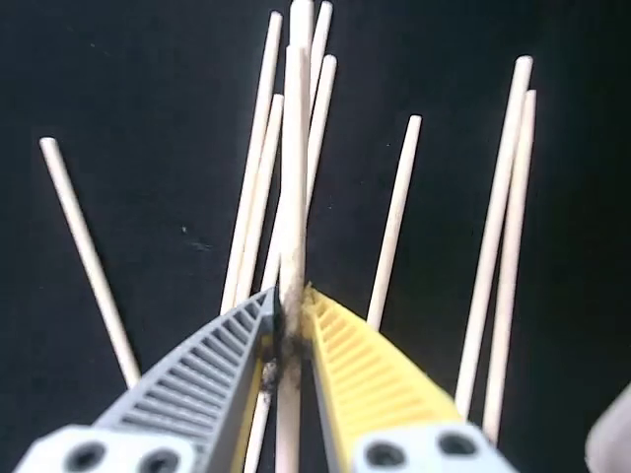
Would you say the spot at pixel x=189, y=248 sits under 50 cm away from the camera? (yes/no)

yes

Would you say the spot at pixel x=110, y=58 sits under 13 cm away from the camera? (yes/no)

no

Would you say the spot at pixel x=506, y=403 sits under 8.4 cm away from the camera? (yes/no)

no

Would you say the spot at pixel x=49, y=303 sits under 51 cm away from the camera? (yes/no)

yes

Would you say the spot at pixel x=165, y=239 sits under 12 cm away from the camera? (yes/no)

no

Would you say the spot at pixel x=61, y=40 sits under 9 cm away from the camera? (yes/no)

no

